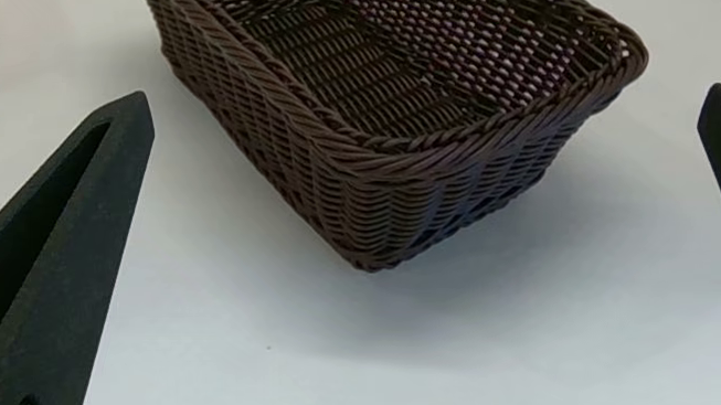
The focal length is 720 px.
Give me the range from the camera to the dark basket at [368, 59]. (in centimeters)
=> Around 50.4 centimeters.
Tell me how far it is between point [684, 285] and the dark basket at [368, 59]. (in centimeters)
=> Around 24.8 centimeters.
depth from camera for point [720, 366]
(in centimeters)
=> Around 36.8 centimeters.
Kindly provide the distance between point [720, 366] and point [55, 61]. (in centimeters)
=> Around 46.2 centimeters.
